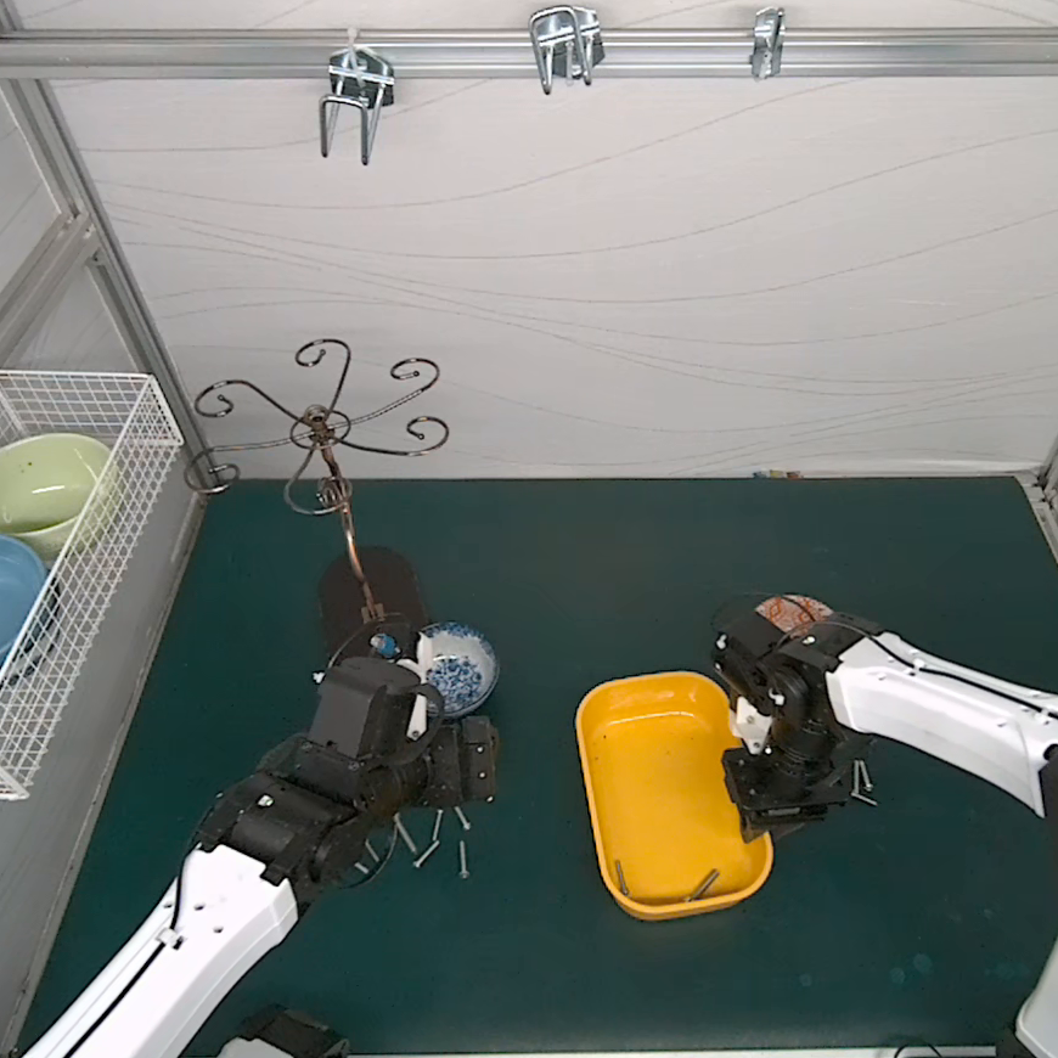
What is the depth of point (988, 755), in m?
0.546
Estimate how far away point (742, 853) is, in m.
0.891
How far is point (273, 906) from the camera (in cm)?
51.3
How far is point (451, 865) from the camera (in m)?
0.893
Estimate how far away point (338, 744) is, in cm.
59.4
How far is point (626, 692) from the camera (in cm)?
94.6
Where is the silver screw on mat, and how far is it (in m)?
(435, 837), 0.906 m
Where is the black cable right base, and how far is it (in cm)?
(907, 1044), 77.9 cm
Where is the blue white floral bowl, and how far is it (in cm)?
(462, 665), 102.7 cm
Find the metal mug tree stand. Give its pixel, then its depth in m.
(325, 431), 0.840 m
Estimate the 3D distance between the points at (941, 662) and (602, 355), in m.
0.661
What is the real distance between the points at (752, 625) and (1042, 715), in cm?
27.6
